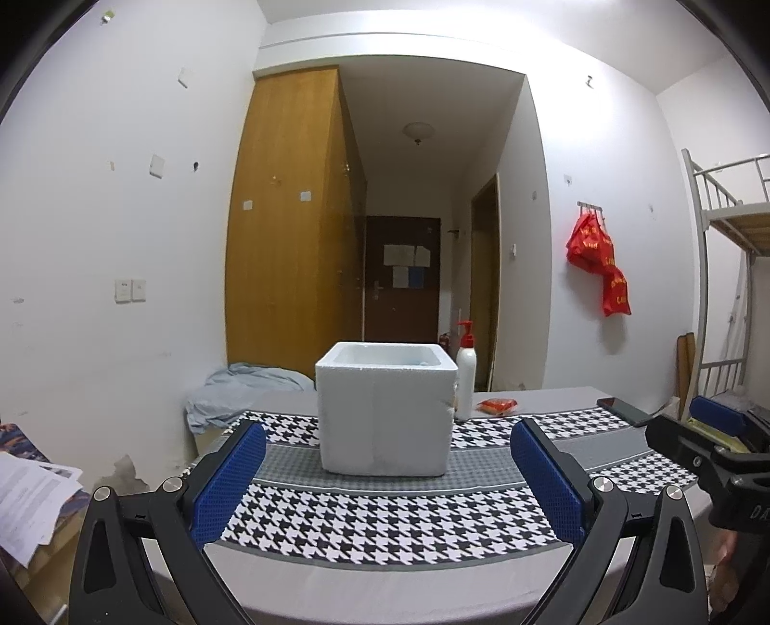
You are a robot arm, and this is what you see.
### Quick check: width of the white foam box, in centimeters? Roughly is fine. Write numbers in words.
Seventeen centimetres.

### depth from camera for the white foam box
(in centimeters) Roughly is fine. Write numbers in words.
Thirty-six centimetres.

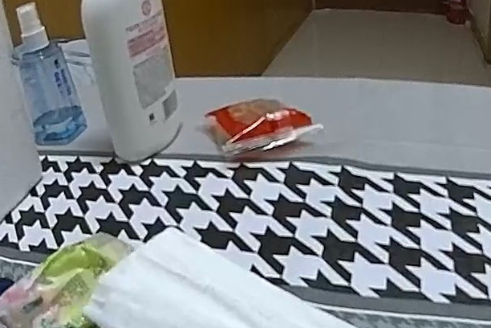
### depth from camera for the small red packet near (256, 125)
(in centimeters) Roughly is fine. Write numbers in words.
Thirty-four centimetres.

